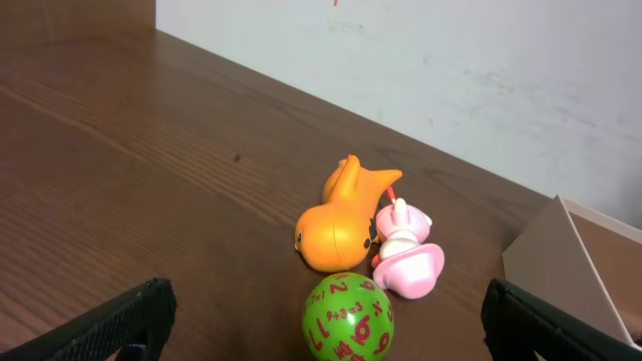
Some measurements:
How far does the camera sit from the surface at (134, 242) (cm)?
I'd say 27.5 centimetres.

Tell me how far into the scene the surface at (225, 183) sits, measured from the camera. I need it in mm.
365 millimetres, roughly.

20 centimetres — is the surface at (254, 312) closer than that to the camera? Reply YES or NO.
NO

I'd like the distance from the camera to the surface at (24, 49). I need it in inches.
Estimated at 18.1 inches.

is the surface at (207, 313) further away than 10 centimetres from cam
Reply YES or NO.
YES

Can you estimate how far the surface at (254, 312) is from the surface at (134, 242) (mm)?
They're about 119 millimetres apart.

